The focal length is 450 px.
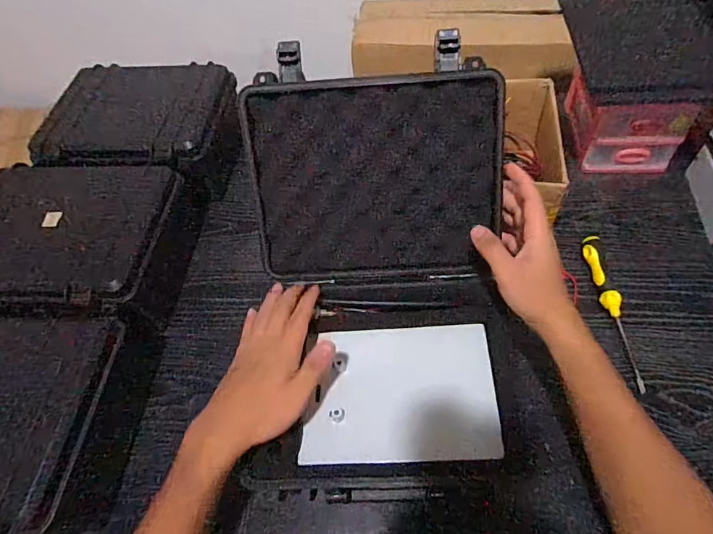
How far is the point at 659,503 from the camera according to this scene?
0.372 metres

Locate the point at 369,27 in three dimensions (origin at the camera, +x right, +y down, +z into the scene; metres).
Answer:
(0.028, -0.515, 0.968)

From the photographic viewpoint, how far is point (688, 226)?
61.9 centimetres

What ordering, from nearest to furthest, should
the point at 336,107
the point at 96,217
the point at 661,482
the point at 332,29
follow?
the point at 661,482 < the point at 336,107 < the point at 96,217 < the point at 332,29

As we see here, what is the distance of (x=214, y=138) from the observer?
705 mm

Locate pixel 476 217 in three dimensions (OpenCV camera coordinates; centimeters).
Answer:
(13.7, -5.7, 50.6)

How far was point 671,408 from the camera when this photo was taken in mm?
508

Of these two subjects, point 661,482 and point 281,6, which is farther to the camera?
point 281,6

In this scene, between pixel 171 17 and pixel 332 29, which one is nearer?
pixel 171 17

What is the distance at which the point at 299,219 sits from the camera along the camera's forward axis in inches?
20.89

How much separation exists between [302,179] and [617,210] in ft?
1.553

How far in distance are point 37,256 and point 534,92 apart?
0.705 meters

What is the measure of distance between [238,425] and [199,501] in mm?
67

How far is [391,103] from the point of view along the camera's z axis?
1.616 feet

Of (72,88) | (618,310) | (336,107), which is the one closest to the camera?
(336,107)

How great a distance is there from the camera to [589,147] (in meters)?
0.681

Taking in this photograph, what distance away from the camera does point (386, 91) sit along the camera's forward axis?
1.605ft

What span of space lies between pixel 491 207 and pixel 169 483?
41.5 cm

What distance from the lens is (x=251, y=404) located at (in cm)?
41.4

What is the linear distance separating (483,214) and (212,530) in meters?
0.410

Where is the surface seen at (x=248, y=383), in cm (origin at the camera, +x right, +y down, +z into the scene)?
(-9.9, 10.7, 42.1)

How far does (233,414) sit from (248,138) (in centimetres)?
28.7

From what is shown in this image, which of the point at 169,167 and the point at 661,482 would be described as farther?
the point at 169,167
